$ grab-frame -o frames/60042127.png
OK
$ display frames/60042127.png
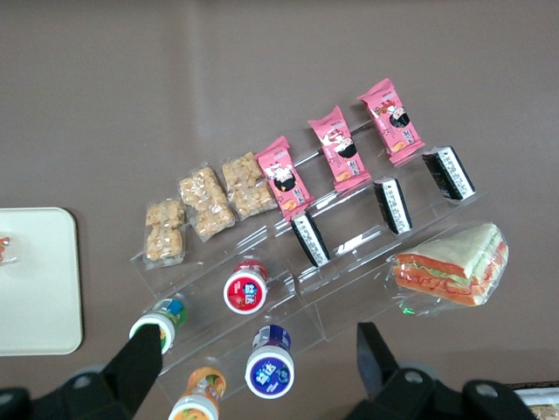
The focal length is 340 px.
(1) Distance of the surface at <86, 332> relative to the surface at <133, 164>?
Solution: 322 mm
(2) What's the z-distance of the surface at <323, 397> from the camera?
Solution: 614 mm
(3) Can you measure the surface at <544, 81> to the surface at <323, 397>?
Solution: 680 mm
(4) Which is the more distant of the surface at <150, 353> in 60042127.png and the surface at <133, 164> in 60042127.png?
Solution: the surface at <133, 164> in 60042127.png
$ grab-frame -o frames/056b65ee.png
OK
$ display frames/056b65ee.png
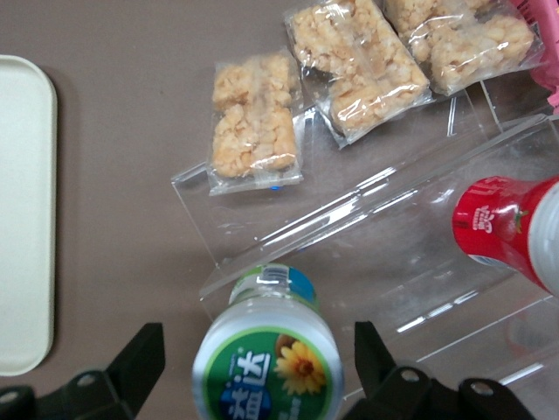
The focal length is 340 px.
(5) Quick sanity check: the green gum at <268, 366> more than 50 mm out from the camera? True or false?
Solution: true
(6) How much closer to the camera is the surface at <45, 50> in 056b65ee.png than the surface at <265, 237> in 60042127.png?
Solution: 312 mm
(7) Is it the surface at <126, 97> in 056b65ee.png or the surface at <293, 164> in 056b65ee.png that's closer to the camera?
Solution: the surface at <293, 164> in 056b65ee.png
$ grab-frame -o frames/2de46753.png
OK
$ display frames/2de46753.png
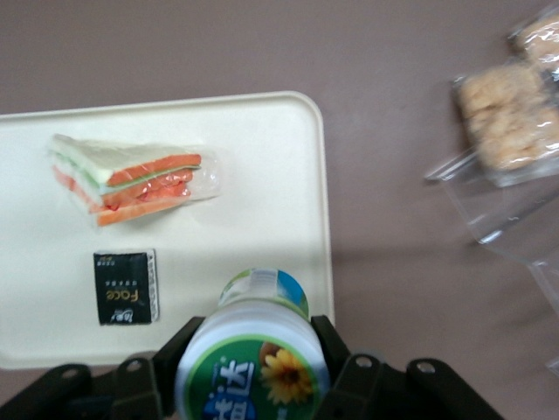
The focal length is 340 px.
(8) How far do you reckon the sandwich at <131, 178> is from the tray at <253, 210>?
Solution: 124 mm
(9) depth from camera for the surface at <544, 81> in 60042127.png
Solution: 574 mm
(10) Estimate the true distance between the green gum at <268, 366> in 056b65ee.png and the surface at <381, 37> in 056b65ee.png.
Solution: 224 mm
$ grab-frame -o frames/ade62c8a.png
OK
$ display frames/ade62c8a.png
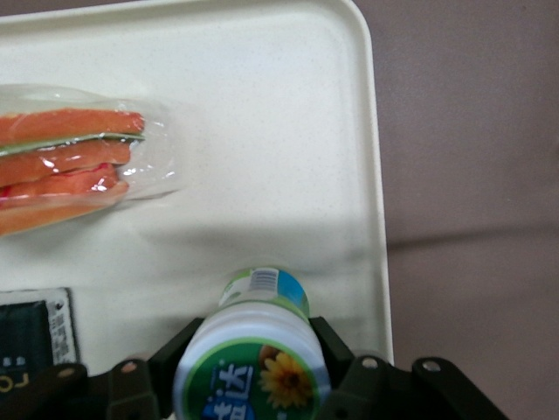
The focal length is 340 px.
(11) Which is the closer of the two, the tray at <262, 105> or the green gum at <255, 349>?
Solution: the green gum
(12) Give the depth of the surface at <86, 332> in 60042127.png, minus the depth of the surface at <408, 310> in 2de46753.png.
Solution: 262 mm
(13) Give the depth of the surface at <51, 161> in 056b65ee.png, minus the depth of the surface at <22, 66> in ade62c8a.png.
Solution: 95 mm
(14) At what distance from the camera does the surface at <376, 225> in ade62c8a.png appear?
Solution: 184 mm
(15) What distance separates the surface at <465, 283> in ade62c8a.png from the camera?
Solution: 192 mm
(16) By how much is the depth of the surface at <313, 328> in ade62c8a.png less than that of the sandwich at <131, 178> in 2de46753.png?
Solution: 131 mm
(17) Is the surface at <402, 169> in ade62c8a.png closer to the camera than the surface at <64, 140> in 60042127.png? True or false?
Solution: true
